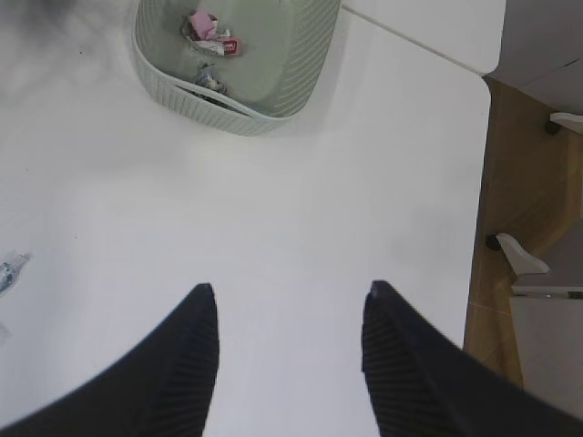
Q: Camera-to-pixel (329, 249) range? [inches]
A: 17.8 inches
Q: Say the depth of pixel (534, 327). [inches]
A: 54.0 inches
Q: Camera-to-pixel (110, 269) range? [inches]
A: 14.8 inches
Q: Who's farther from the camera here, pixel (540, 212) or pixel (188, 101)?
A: Pixel (540, 212)
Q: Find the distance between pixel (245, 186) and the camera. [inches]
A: 17.0 inches
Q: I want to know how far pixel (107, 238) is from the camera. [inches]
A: 15.0 inches
